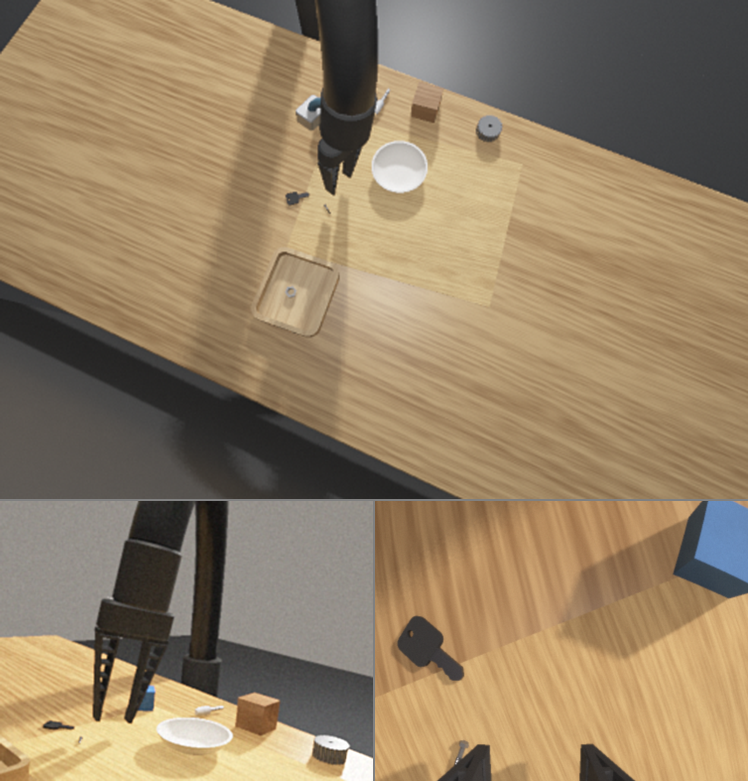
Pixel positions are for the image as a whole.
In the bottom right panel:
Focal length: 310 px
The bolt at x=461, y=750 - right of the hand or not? Nope.
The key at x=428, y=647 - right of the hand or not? Nope.
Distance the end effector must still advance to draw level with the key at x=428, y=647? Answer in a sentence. Only counting the approach direction, the key at x=428, y=647 is forward of the fingertip plane by 2.8 cm.
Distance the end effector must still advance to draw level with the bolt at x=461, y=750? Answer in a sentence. The forward offset of the bolt at x=461, y=750 from the gripper's fingertips along the gripper's pointing direction is 2.3 cm.
